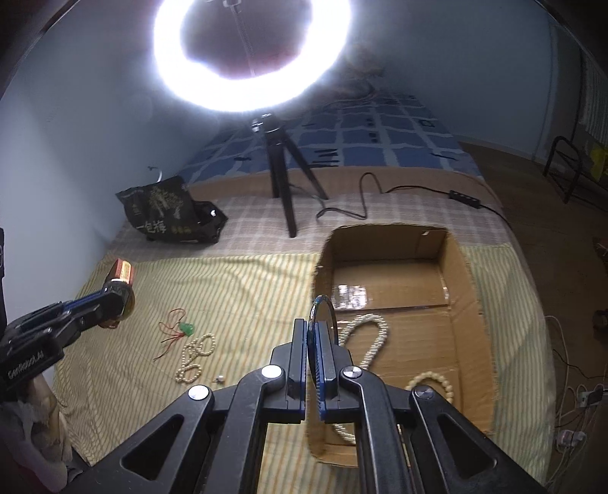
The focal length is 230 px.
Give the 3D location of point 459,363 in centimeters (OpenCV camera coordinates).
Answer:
(17.9, 11.6, 21.2)

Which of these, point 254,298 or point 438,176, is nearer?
point 254,298

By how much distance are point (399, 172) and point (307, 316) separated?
0.381 m

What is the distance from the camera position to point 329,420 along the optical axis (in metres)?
0.066

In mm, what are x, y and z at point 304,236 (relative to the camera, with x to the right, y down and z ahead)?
(-2, -46, 388)

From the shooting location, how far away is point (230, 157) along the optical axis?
0.696 m

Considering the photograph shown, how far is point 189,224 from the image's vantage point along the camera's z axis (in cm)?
37.7

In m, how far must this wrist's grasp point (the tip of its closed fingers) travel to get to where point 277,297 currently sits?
0.194

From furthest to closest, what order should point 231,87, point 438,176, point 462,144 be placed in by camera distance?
point 462,144 > point 438,176 > point 231,87

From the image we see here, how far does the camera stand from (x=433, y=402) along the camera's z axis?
0.192 feet

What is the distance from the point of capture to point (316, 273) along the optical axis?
25.6 centimetres

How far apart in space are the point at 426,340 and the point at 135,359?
1.405 feet

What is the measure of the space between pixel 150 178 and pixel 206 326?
0.638m

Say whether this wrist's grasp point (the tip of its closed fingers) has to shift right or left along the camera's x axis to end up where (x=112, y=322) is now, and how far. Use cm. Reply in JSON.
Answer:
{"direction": "left", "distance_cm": 13.4}

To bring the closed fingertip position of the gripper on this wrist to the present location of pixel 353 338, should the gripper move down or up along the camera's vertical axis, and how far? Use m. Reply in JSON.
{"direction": "down", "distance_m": 0.051}

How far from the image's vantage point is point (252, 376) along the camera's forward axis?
0.076 metres

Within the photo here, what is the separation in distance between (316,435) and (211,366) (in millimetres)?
166

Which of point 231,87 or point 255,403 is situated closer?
point 255,403

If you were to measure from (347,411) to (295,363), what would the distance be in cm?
2.8

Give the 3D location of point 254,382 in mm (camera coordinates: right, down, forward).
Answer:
(-18, 41, 73)

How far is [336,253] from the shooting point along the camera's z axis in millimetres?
316

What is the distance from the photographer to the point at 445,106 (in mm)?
1081

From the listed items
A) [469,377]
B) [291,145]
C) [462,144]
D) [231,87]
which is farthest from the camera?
[462,144]

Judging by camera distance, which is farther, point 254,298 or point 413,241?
point 254,298

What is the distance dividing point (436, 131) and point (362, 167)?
1.526 feet

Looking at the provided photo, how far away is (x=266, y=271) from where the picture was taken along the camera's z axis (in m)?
0.346

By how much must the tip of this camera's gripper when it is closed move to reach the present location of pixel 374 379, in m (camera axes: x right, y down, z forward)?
(0.024, 0.005, -0.055)
